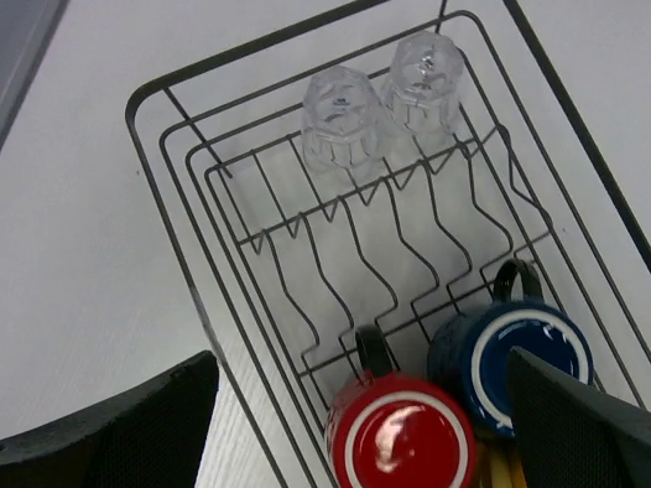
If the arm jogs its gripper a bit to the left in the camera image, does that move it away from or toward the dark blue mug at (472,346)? away from
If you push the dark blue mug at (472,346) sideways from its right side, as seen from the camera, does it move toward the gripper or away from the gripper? toward the gripper
